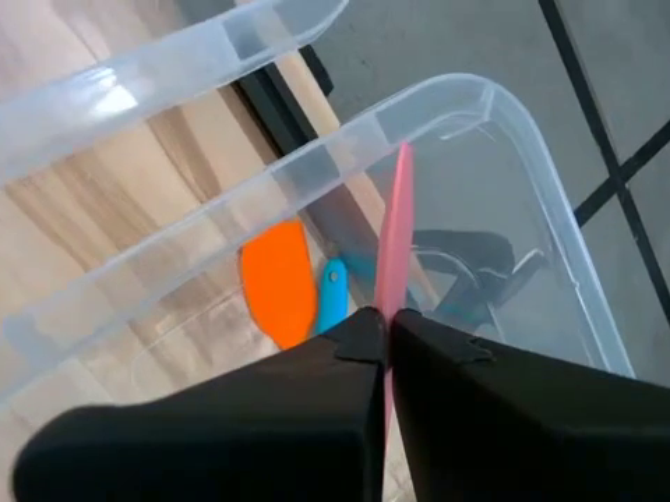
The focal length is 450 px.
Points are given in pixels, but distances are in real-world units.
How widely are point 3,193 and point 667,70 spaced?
2316 mm

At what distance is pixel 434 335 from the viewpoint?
82 mm

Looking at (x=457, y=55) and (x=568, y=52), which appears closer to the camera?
(x=457, y=55)

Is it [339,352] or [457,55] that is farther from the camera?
[457,55]

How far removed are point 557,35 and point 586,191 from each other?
1.825 feet

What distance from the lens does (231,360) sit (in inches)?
9.90

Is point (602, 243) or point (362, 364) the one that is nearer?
point (362, 364)

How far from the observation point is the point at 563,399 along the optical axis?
0.05 m

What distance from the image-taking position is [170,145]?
0.769 ft

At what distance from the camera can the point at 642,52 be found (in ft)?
5.72

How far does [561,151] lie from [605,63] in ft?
1.32

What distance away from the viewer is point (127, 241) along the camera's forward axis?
228 mm

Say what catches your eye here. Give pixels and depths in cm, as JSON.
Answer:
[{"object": "orange spatula", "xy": [278, 285], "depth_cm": 26.0}, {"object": "pink spatula", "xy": [398, 222], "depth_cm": 11.4}]

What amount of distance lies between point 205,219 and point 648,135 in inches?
81.84

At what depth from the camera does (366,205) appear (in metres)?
0.27

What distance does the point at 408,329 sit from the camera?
88mm

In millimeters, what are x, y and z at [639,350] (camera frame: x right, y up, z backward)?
(1254, -411, -1831)

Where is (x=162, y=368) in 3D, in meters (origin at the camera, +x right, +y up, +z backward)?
(-0.089, -0.061, -0.237)
